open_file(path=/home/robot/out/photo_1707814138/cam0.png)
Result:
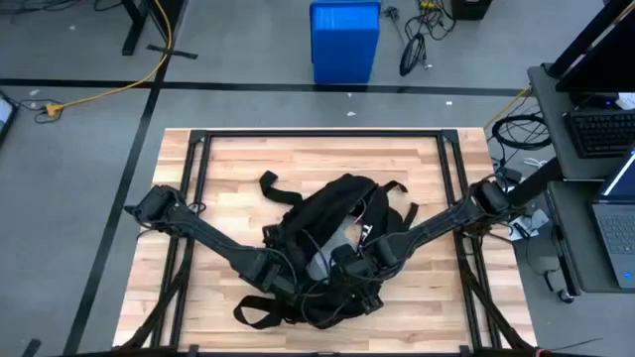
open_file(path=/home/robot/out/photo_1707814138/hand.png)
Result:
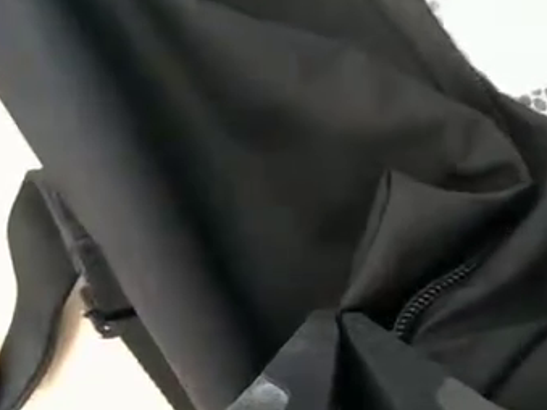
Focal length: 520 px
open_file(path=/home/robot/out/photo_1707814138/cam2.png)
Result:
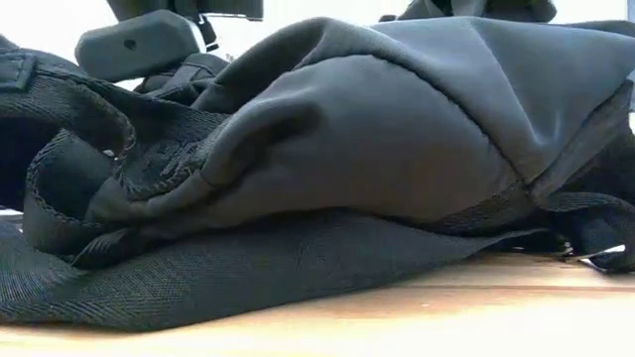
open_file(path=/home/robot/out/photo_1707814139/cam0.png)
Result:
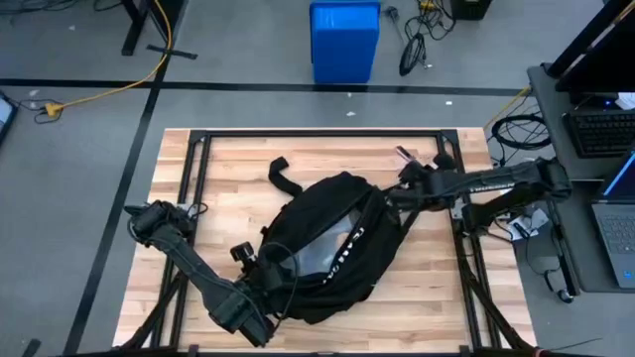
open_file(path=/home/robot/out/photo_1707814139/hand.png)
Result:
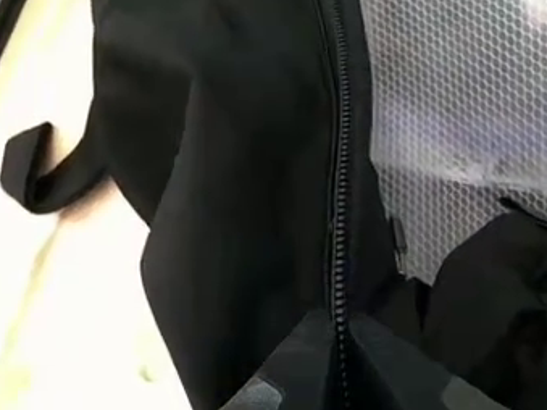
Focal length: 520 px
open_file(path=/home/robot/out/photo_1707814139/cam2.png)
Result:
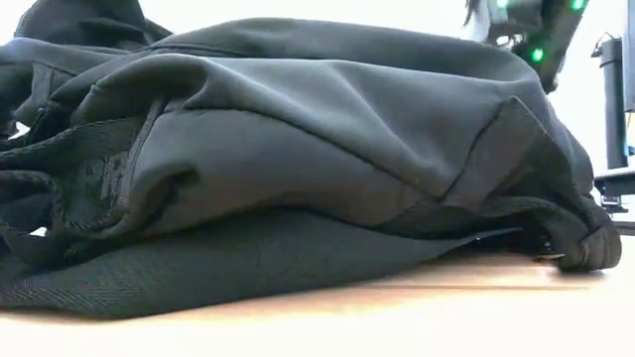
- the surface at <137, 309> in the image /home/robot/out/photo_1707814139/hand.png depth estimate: 35.1 centimetres.
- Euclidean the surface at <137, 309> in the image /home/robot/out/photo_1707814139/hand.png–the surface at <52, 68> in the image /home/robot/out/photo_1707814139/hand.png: 25.0 centimetres.
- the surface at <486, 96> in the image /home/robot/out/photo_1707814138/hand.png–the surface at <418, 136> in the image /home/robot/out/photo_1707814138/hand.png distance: 2.2 centimetres.
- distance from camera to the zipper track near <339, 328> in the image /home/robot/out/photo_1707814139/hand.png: 9.5 centimetres.
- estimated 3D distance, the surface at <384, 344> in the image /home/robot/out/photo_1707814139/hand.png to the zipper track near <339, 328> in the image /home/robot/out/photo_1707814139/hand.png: 1.2 centimetres.
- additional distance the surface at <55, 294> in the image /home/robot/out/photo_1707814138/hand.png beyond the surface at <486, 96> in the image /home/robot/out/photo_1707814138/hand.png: 10.1 centimetres.
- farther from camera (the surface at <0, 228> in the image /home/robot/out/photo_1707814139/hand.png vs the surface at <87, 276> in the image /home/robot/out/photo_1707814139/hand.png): The surface at <0, 228> in the image /home/robot/out/photo_1707814139/hand.png.
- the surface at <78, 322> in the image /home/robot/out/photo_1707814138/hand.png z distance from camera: 25.6 centimetres.
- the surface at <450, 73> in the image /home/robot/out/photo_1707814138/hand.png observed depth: 15.5 centimetres.
